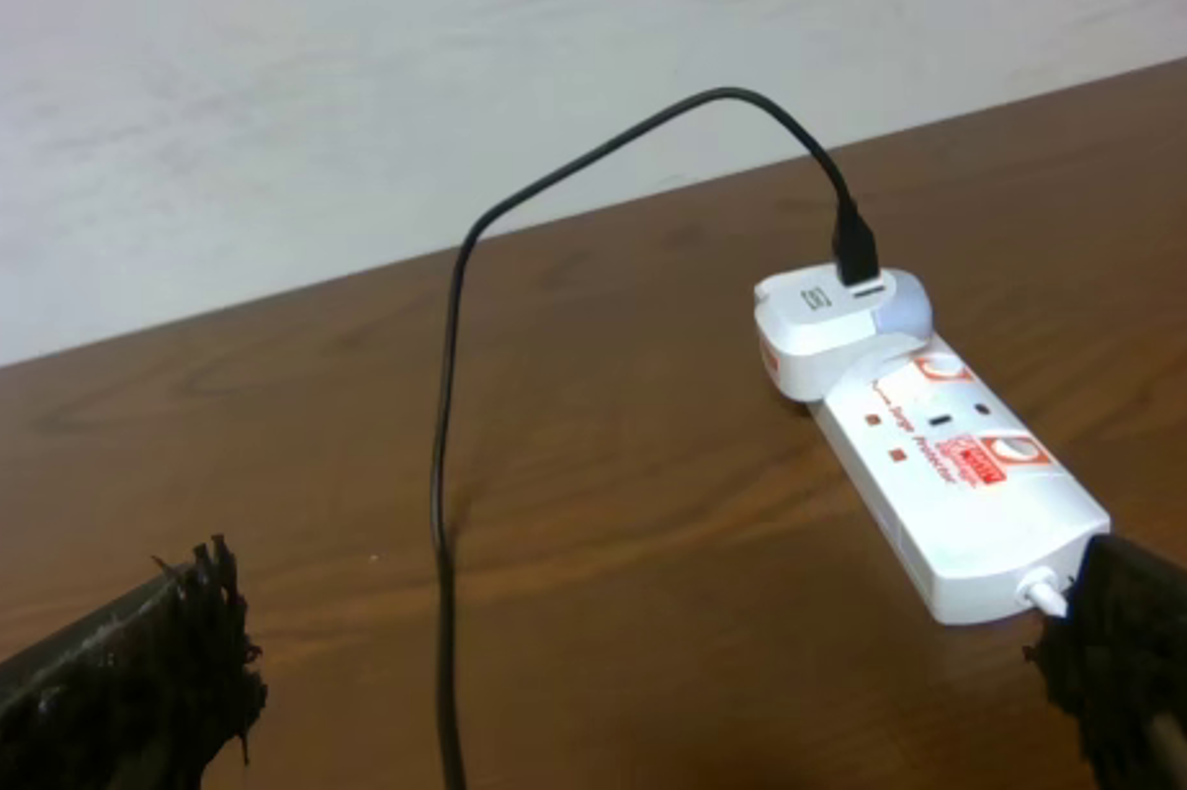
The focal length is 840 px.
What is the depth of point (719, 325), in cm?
45.7
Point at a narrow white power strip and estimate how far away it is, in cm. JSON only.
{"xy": [987, 515], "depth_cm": 27.6}
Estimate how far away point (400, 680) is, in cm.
30.3
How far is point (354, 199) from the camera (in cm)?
60.4
